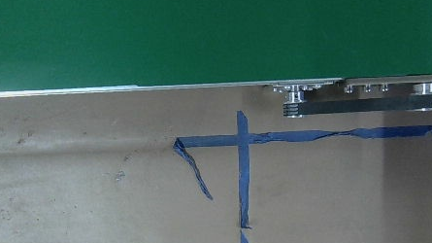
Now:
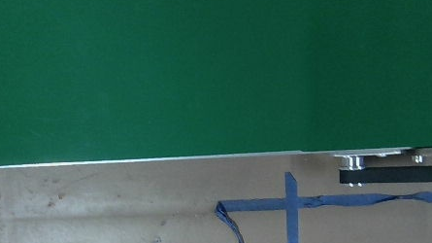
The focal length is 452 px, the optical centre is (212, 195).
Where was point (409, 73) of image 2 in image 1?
[339, 12]
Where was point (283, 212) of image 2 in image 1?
[236, 147]
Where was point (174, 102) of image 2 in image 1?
[132, 35]
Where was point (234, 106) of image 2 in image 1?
[187, 39]
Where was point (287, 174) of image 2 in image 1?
[239, 112]
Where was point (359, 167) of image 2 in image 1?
[300, 101]
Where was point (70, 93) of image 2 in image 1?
[37, 27]
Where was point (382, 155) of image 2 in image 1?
[319, 86]
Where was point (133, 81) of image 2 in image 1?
[95, 15]
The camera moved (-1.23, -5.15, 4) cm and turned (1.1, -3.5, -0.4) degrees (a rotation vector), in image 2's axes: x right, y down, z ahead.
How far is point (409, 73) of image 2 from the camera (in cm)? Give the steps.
In image 1: (339, 12)
Lens distortion: small
Without the rotation = (339, 12) rotated by (-1.1, 3.5, 0.4) degrees = (370, 20)
Disparity in y = 20 - 73 = -53 px
Pixels from centre = 20 - 195 = -175 px
Depth = (focal length * move down - pixels from centre * move ahead) / disparity = (452 * (-5.15) - (-175) * 4) / (-53) = (-2327.8 - (-700)) / (-53) = -1627.8 / (-53) = 30.7 cm
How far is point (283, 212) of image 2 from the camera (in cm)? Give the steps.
In image 1: (236, 147)
Lens distortion: small
Without the rotation = (236, 147) rotated by (-1.1, 3.5, 0.4) degrees = (264, 156)
Disparity in y = 156 - 212 = -56 px
Pixels from centre = 156 - 195 = -39 px
Depth = (focal length * move down - pixels from centre * move ahead) / disparity = (452 * (-5.15) - (-39) * 4) / (-56) = (-2327.8 - (-156)) / (-56) = -2171.8 / (-56) = 38.8 cm
